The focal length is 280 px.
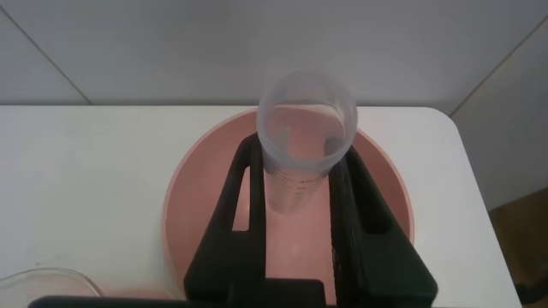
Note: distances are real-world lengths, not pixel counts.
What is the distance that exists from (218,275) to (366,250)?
0.126 ft

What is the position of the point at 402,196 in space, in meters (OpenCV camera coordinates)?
(0.079, 0.024, 0.168)

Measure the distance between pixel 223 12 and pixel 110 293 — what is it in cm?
22.6

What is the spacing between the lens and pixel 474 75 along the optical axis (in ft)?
0.838

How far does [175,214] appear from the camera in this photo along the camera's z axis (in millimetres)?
172

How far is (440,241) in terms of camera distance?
0.228m

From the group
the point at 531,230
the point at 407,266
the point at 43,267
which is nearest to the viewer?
the point at 407,266

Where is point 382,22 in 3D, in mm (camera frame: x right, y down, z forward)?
(82, -101, 206)

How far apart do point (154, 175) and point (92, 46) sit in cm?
12.0

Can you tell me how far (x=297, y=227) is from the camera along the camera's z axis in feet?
0.725

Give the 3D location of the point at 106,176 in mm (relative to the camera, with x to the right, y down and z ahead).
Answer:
(-153, 18, 255)

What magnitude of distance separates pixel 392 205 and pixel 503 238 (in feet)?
3.149

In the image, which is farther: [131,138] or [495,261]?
[131,138]

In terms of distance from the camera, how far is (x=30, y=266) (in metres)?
0.219

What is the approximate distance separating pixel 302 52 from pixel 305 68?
18 mm

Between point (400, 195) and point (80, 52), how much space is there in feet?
0.905

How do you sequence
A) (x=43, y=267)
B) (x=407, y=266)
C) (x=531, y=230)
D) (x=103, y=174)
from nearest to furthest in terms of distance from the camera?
(x=407, y=266) → (x=43, y=267) → (x=103, y=174) → (x=531, y=230)

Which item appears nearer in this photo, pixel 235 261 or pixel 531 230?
pixel 235 261

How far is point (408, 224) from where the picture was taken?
160 millimetres

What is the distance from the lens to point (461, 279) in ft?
0.702

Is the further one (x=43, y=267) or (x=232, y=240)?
(x=43, y=267)

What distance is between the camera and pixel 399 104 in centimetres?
29.2

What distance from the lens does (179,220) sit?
0.570ft
